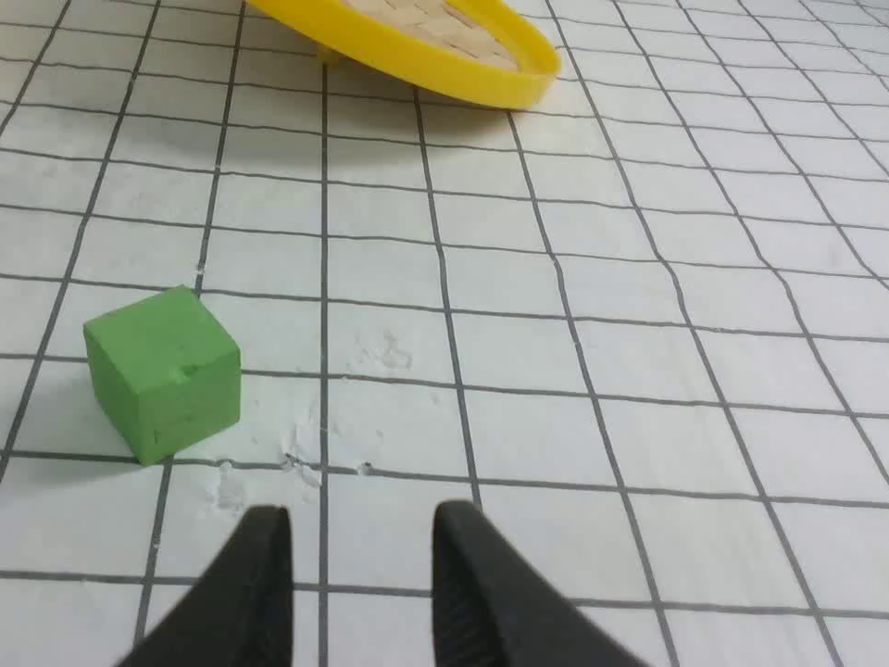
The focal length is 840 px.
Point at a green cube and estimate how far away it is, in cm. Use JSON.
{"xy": [163, 350], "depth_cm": 24.1}
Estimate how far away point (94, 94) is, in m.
0.405
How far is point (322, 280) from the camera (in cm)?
32.4
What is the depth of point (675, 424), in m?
0.287
